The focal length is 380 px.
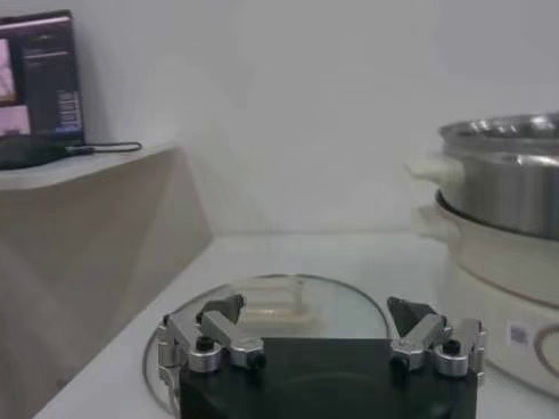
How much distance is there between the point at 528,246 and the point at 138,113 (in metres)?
0.730

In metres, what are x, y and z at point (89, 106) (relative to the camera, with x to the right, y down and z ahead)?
(-0.393, -0.213, 0.799)

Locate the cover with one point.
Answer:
(269, 309)

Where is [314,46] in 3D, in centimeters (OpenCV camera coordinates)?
(6.4, -29.3, 66.9)

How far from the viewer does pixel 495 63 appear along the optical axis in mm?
610

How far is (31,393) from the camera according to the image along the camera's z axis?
1.084 metres

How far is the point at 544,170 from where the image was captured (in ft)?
0.857

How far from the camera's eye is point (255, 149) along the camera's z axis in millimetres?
744

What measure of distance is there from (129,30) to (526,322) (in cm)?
79.6

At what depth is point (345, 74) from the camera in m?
0.670

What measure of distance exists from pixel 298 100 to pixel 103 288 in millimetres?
648

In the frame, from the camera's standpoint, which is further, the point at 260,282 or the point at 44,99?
the point at 44,99

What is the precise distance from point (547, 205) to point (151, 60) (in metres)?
0.715

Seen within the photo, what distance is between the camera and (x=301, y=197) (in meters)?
0.748

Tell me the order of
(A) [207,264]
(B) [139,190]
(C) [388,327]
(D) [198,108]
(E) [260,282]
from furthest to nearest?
(B) [139,190] → (D) [198,108] → (A) [207,264] → (E) [260,282] → (C) [388,327]

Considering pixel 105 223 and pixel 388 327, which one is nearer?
pixel 388 327

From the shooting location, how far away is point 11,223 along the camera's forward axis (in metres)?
0.932

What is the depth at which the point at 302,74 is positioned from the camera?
0.686 meters
